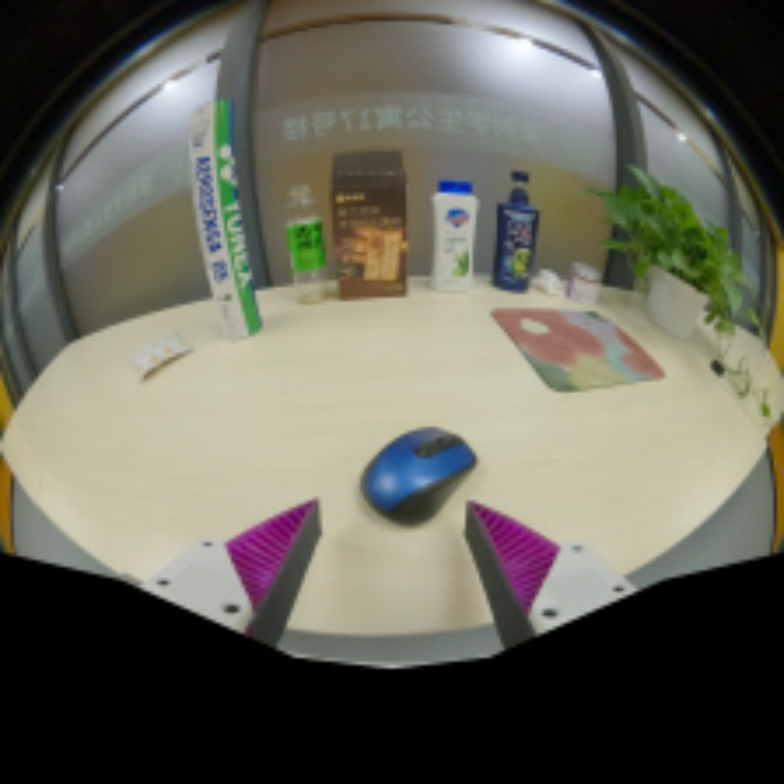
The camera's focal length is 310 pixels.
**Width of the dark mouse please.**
I'd put it at 54 mm.

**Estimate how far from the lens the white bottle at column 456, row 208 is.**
Close to 426 mm.

